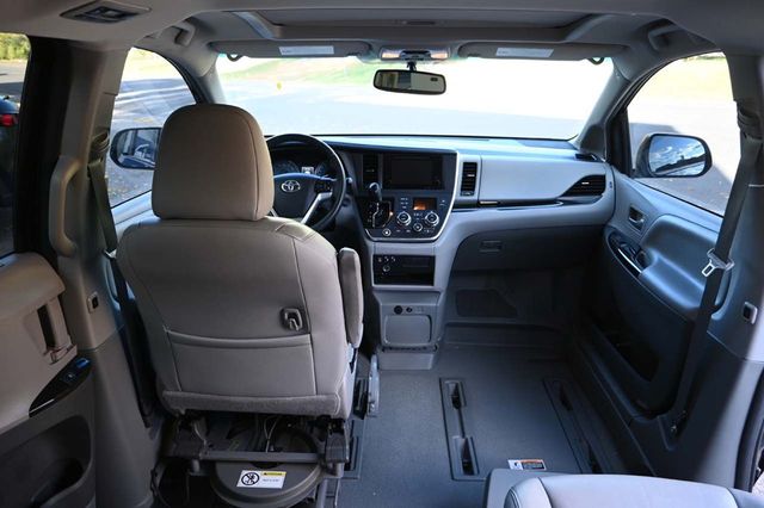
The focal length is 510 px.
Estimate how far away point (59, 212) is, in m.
1.100
